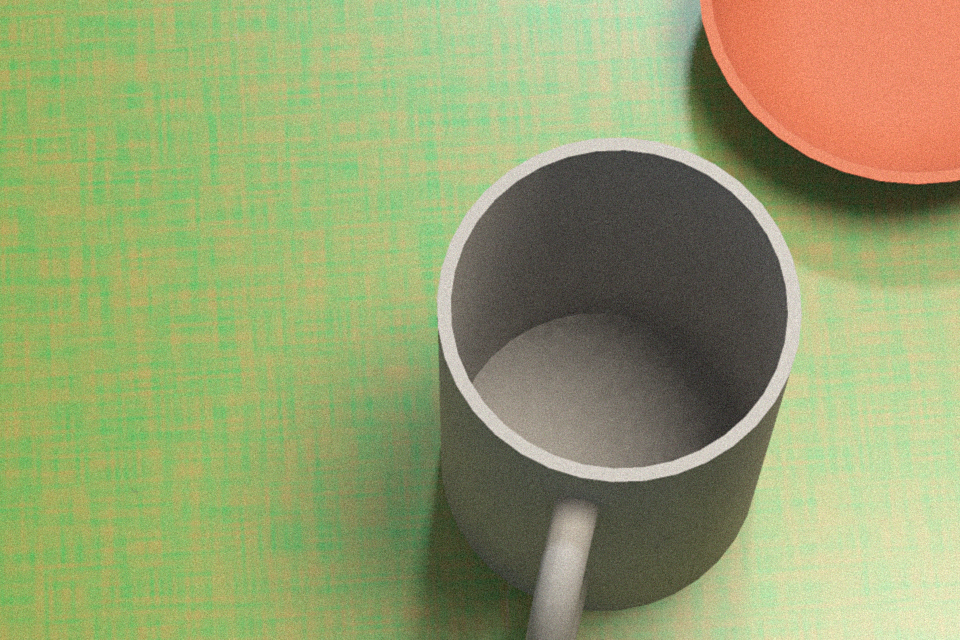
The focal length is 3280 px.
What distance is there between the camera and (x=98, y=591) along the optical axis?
2.677ft

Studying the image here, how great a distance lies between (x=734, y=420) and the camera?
2.713 feet

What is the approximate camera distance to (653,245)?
784 mm

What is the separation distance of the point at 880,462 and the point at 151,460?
7.24 inches

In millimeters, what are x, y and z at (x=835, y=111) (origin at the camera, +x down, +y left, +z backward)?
(-54, -92, -854)

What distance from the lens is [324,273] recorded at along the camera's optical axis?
33.22 inches

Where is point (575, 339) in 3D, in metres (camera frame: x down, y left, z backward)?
(0.005, -0.024, -0.834)

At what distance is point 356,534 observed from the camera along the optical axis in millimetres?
821

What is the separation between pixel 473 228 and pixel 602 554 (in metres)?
0.09

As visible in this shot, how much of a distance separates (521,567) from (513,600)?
0.85 inches

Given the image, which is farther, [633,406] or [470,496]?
[633,406]

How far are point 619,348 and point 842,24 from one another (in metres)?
0.11

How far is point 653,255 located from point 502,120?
85 millimetres

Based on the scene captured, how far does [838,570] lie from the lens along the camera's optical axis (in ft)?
2.69

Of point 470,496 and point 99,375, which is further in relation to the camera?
point 99,375

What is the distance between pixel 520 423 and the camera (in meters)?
0.83

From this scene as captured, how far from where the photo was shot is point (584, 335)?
0.83 metres

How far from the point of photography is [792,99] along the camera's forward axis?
2.791 feet

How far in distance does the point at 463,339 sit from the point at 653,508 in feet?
0.26

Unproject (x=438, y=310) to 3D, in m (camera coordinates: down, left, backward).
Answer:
(-0.002, 0.009, -0.719)
